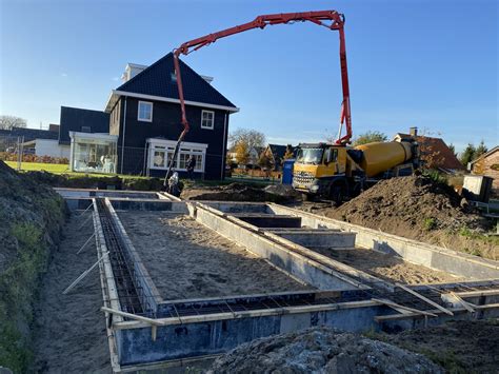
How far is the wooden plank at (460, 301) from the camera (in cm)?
503.1
